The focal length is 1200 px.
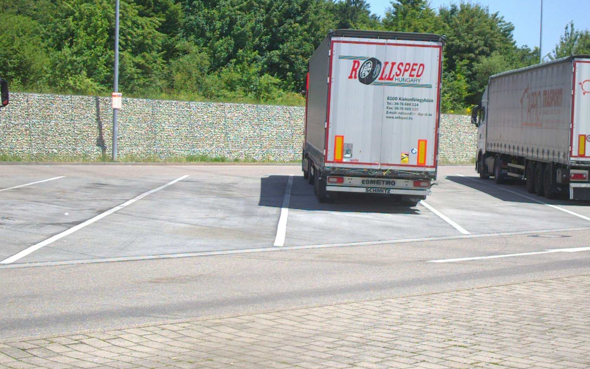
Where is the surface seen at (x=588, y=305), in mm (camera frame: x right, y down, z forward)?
(2723, 1109, 11103)

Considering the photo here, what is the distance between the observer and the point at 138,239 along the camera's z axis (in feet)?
63.0

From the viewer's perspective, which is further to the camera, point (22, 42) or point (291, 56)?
point (291, 56)

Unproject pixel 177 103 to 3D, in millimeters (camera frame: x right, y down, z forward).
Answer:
(-5004, -3422, 51015)

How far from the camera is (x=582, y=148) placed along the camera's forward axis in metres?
31.9

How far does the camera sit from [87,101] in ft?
157

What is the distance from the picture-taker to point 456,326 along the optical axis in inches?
377

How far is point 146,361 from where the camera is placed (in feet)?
25.7

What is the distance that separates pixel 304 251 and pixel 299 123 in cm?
3790

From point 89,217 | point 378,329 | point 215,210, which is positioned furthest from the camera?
point 215,210

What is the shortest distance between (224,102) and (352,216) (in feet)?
92.2

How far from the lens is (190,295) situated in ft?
40.2

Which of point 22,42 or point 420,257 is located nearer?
point 420,257

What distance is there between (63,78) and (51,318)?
134 feet

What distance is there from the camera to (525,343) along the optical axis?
8926 millimetres

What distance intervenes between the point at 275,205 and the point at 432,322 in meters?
17.7

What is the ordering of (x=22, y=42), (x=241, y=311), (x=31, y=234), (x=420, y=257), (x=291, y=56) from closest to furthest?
1. (x=241, y=311)
2. (x=420, y=257)
3. (x=31, y=234)
4. (x=22, y=42)
5. (x=291, y=56)

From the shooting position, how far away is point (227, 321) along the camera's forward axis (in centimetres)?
934

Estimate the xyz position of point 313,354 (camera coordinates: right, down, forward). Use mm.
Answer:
(124, 1153, 8223)

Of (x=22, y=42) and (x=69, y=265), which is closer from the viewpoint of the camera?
(x=69, y=265)

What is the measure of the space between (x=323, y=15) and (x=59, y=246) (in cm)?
4487

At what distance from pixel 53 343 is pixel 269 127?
46.4 metres

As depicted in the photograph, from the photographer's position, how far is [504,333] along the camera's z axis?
9389 millimetres
